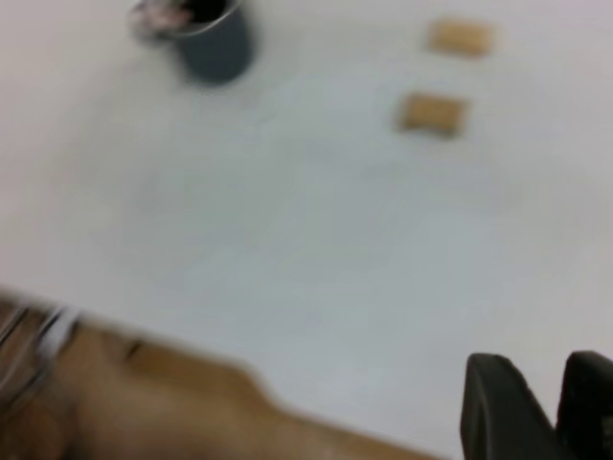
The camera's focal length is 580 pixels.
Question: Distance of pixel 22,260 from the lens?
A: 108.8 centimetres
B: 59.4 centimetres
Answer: B: 59.4 centimetres

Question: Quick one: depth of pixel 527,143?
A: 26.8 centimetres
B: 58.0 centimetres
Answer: B: 58.0 centimetres

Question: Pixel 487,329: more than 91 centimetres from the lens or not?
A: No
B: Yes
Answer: A: No

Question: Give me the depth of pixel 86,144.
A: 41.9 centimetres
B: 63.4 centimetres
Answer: B: 63.4 centimetres

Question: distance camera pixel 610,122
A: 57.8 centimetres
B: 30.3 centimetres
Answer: A: 57.8 centimetres

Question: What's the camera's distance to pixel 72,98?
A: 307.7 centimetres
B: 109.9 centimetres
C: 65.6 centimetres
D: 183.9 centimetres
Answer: C: 65.6 centimetres

